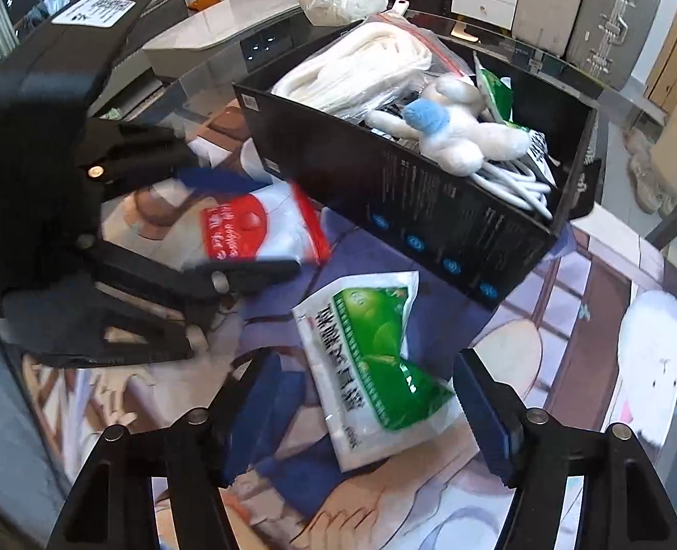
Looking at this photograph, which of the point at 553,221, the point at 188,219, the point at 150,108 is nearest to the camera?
the point at 553,221

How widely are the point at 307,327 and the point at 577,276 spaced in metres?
0.159

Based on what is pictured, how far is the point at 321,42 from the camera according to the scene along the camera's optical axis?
0.160 m

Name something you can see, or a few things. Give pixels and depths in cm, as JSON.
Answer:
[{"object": "green packet", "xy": [378, 367], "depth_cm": 12.9}, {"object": "plush toy", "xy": [455, 135], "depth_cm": 9.7}, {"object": "black box", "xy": [419, 209], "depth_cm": 12.1}, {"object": "red packet", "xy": [256, 232], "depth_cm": 15.2}]

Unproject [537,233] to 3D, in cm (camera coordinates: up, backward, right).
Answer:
(1.4, -8.7, 6.5)

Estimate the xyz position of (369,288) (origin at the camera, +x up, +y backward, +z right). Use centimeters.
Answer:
(-0.6, -14.3, 1.4)

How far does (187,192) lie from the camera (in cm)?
20.9

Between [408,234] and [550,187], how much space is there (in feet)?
0.224

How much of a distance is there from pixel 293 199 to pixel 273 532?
17.5 cm

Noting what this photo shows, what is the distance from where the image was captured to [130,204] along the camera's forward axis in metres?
0.214

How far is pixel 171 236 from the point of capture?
193mm

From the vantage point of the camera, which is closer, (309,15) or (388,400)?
(388,400)

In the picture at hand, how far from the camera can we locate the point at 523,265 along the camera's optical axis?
10.2cm

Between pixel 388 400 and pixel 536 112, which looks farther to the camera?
pixel 536 112

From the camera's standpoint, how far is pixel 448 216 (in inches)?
4.43

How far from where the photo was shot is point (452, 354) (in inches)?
5.58

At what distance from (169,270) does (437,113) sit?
11.9 centimetres

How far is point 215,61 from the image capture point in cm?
33.7
